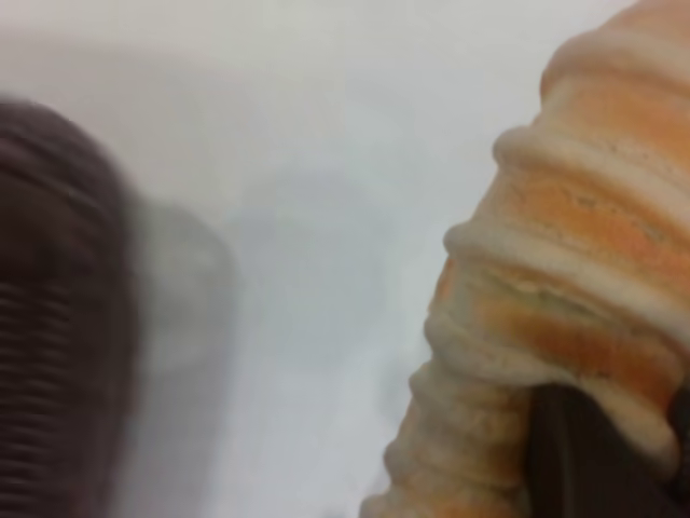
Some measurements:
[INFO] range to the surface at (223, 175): 264 mm.
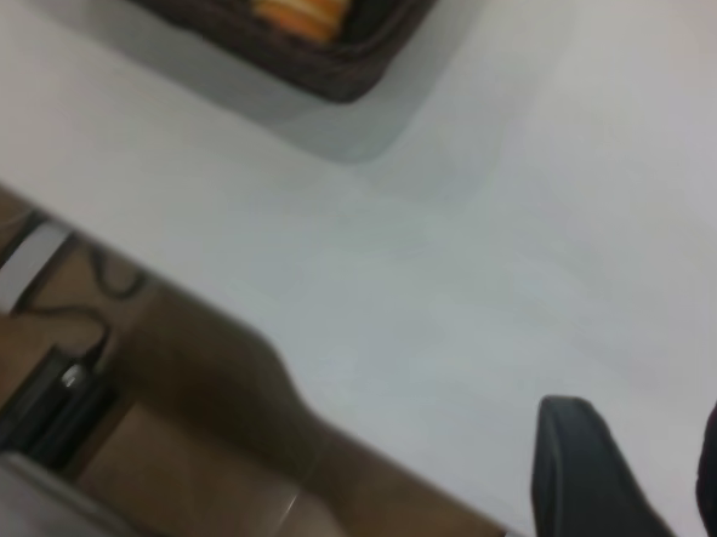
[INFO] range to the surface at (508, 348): 428 mm.
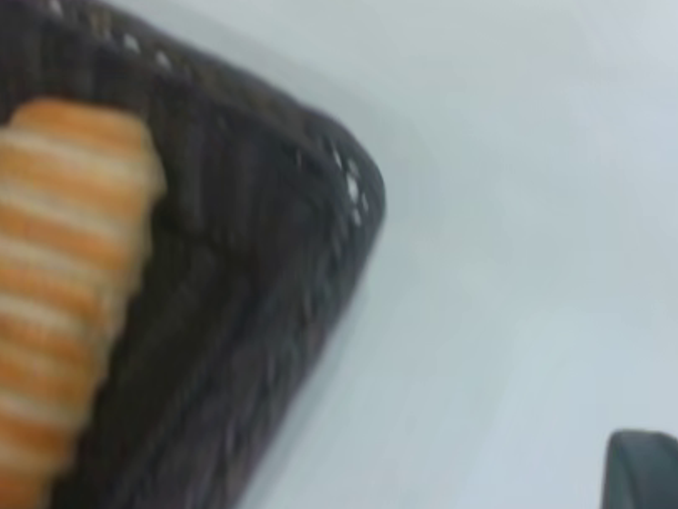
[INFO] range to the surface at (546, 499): 392 mm.
